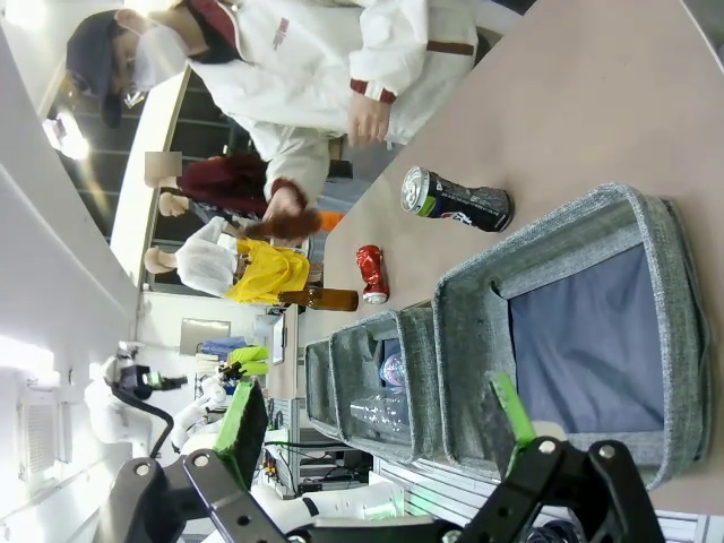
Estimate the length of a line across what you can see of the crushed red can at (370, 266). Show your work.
Physical size ≈ 12.5 cm
Edge pixels: (367, 245), (377, 303)
Apparent size = sqrt((377 - 367)^2 + (303 - 245)^2) = 59 px
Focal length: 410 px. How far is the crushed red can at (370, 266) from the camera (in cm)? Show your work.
Distance = focal length * physical size / apparent size = 410 * 12.5 / 59 = 86.9 cm
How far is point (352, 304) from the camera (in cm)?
100.1
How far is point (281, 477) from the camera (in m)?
2.358
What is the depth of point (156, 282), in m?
5.406
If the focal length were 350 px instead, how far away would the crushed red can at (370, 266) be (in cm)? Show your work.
Distance = focal length * physical size / apparent size = 350 * 12.5 / 59 = 74.2 cm
